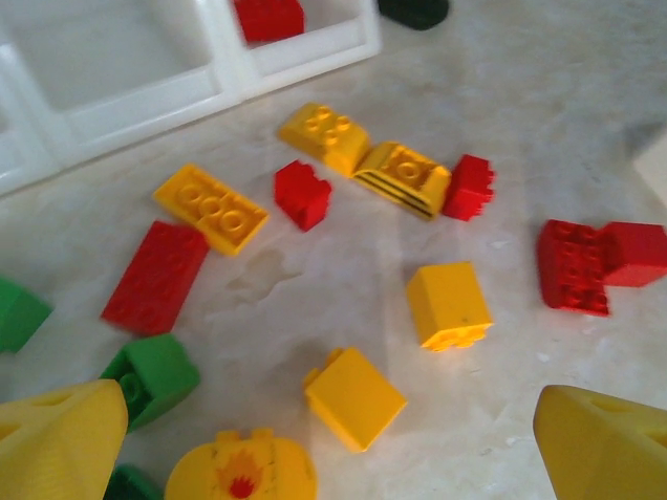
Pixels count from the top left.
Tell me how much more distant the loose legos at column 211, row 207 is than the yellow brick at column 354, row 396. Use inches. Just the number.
2.2
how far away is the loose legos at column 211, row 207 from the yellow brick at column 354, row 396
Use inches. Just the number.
5.5
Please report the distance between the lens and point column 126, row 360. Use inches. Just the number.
7.8
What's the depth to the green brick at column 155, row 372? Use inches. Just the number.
7.6
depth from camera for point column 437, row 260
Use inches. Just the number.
10.7
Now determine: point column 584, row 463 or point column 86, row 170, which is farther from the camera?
point column 86, row 170
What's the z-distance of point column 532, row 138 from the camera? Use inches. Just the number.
13.3
